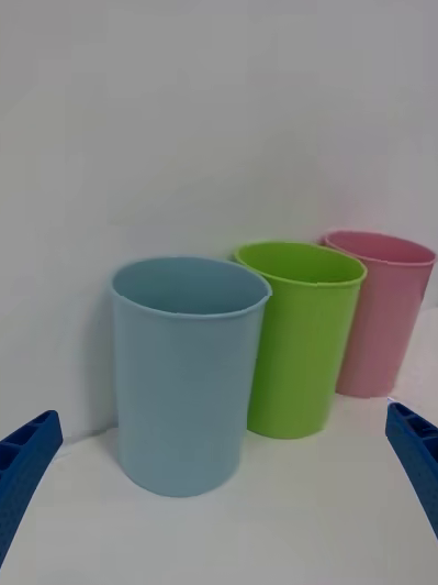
point column 304, row 506 ↔ the light blue bin located at column 187, row 373 distance ... 21.0 centimetres.
measured depth of the light blue bin located at column 187, row 373 ... 40.0 centimetres.
point column 304, row 506 camera range ... 46.3 centimetres.
proximity winner point column 137, row 10 vs point column 370, row 318 ... Point column 137, row 10.
distance camera to point column 190, row 485 ... 46.0 centimetres.
